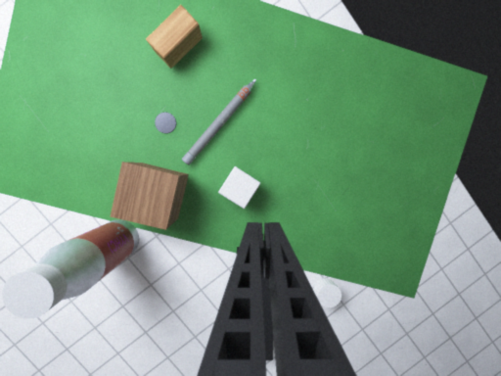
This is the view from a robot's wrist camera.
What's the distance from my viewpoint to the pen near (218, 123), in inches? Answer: 10.8
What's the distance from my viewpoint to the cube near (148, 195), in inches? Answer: 9.3
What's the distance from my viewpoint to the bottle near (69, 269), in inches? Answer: 7.1
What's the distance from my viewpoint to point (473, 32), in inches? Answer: 43.1
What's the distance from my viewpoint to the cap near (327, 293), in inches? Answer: 11.4
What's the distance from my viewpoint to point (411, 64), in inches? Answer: 11.4
